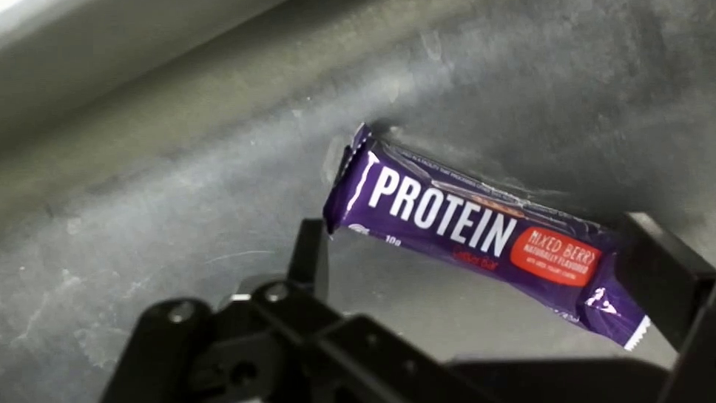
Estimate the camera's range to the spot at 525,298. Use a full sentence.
From the lens, the spot at 525,298 is about 243 millimeters away.
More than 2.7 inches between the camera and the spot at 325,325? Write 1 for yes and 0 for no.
1
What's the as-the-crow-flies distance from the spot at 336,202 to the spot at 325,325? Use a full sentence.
The Euclidean distance from the spot at 336,202 to the spot at 325,325 measures 118 millimeters.
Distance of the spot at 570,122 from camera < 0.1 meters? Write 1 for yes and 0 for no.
0
